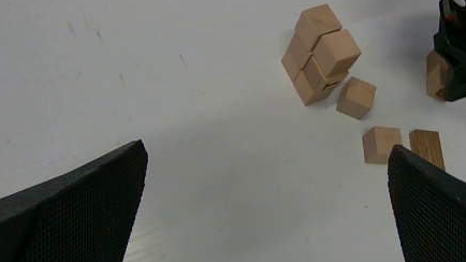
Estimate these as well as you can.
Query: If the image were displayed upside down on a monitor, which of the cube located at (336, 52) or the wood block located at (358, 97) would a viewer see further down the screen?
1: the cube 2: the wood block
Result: 1
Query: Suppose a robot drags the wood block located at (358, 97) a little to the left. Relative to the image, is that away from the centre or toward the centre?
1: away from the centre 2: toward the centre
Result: 2
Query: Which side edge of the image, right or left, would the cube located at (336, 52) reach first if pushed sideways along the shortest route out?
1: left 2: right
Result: 2
